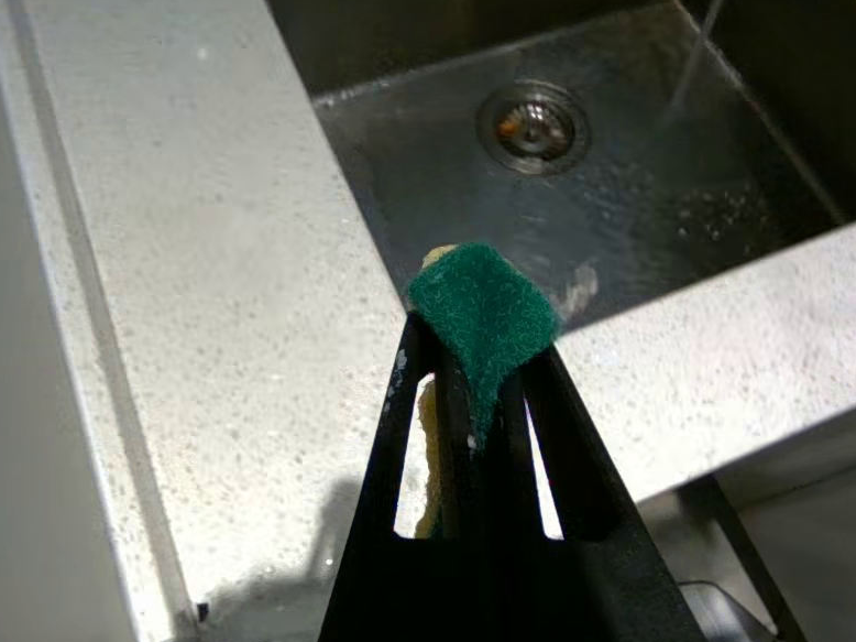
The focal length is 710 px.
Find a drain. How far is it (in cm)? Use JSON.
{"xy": [533, 128], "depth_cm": 75.6}
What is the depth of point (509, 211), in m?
0.717
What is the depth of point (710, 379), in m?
0.408
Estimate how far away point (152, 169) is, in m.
0.415
